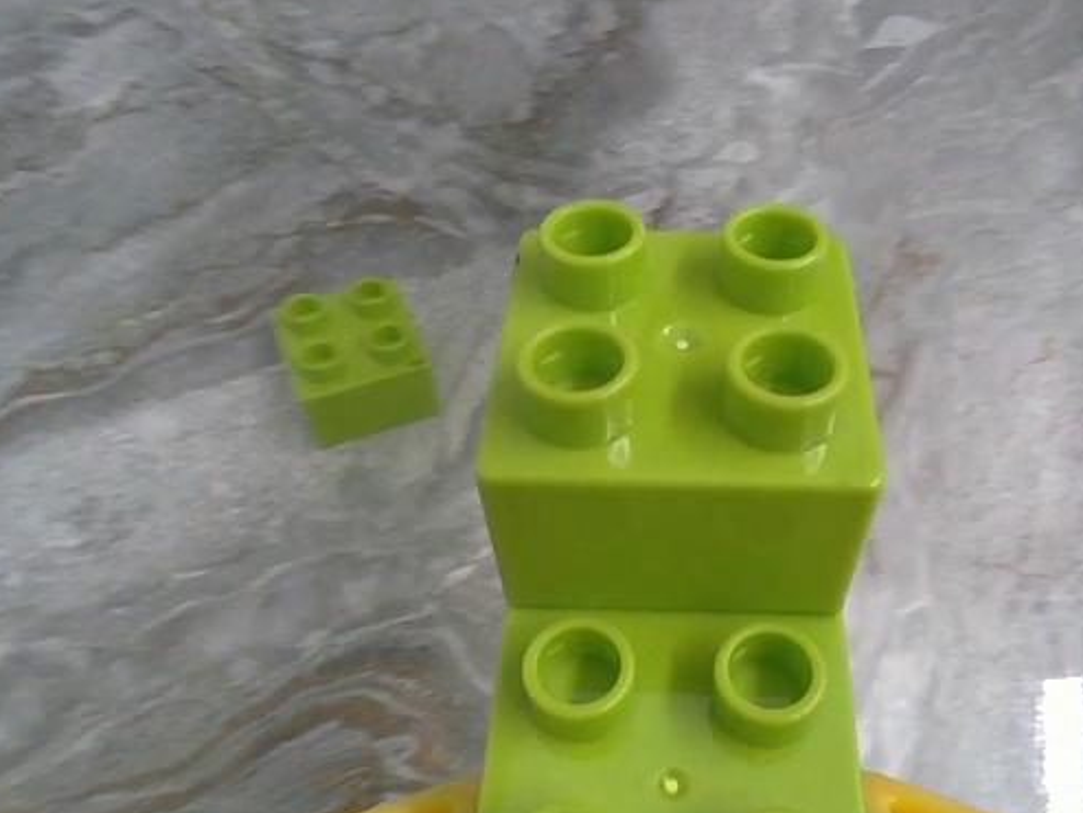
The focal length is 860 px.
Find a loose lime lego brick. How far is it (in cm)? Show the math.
Pixel: (354, 362)
Endpoints: (337, 294), (379, 430)
Apparent span = sqrt((379 - 337)**2 + (430 - 294)**2) = 142 px
Physical span ~ 3.6 cm
Distance from the camera = focal length * physical span / apparent span = 860 * 3.6 / 142 = 21.8 cm
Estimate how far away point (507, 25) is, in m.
0.32
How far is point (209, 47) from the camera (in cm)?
30.1
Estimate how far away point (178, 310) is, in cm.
23.4
